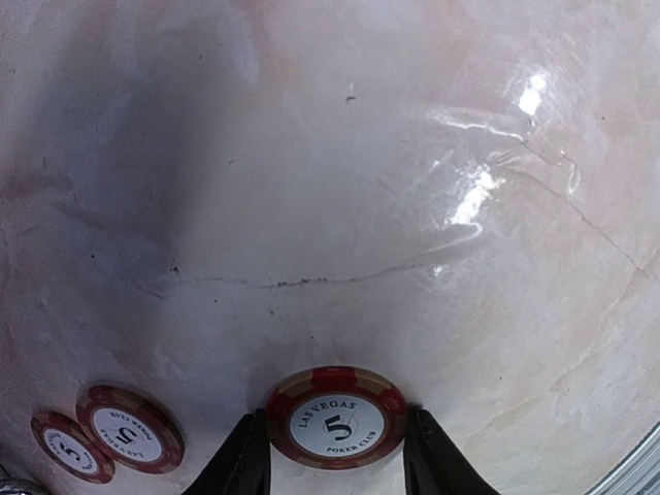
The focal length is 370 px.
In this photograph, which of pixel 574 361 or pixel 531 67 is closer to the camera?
pixel 531 67

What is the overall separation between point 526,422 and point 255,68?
124 mm

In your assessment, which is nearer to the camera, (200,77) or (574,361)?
(200,77)

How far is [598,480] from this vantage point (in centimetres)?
11.5

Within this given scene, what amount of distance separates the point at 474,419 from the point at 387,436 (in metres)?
0.03

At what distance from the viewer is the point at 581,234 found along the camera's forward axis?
0.08 meters

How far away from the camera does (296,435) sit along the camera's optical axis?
91 mm

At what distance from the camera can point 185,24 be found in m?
0.06

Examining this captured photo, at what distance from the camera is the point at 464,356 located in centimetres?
8.7

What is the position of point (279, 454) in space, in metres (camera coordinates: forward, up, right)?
(0.099, -0.063, -0.016)

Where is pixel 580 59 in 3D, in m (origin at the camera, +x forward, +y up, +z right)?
(0.062, 0.043, 0.057)

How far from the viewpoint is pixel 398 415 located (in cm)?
9.1

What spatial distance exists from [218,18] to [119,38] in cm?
2.4

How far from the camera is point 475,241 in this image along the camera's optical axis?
0.08 metres

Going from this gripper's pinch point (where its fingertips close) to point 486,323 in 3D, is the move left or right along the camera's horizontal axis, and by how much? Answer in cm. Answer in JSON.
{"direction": "right", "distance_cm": 3.7}

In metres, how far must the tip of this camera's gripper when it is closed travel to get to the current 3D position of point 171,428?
0.05

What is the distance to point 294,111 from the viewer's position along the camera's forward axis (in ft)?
0.22

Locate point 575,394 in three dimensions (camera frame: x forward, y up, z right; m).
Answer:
(0.093, -0.048, 0.080)

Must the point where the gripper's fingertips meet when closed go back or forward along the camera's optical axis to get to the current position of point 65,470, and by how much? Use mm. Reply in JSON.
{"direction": "forward", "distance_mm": 18}

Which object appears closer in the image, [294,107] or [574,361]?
[294,107]

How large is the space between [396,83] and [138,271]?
0.234 ft

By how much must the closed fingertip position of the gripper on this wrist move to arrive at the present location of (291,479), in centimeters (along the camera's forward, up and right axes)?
(0.9, -2.6, -1.4)

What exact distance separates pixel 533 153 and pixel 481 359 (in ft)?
0.17

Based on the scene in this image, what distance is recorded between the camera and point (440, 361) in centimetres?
8.7

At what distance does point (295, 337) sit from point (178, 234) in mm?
36
